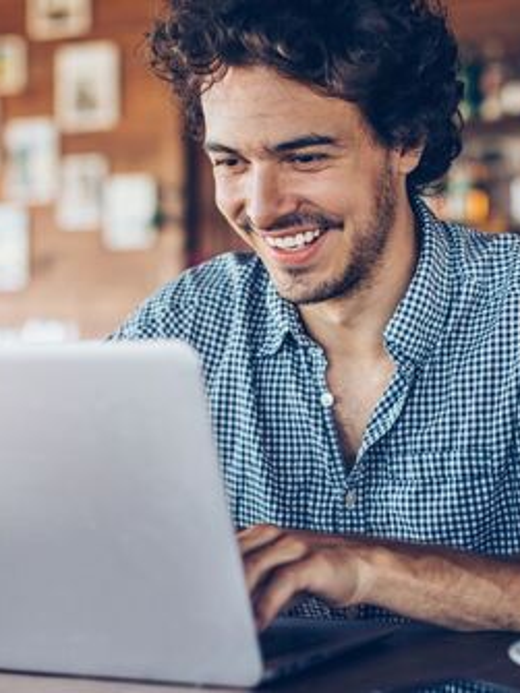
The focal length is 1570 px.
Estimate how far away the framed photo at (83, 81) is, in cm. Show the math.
Opposite edges: (87, 41), (87, 132)
Physical size ≈ 36.6 cm
Size in the image = 132 - 41 = 91 px
Distance = focal length * physical size / size in the image = 1570 * 36.6 / 91 = 631.5 cm
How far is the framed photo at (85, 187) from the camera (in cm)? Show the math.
Opposite edges: (87, 153), (76, 231)
Physical size ≈ 32.3 cm
Size in the image = sqrt((87 - 76)^2 + (231 - 153)^2) = 79 px
Distance = focal length * physical size / size in the image = 1570 * 32.3 / 79 = 641.9 cm
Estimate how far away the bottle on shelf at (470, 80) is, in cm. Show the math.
Opposite edges: (471, 47), (471, 122)
Physical size ≈ 26.3 cm
Size in the image = 122 - 47 = 75 px
Distance = focal length * physical size / size in the image = 1570 * 26.3 / 75 = 550.5 cm
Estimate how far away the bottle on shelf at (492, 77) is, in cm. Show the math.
Opposite edges: (491, 42), (491, 122)
Physical size ≈ 27.7 cm
Size in the image = 122 - 42 = 80 px
Distance = focal length * physical size / size in the image = 1570 * 27.7 / 80 = 543.6 cm
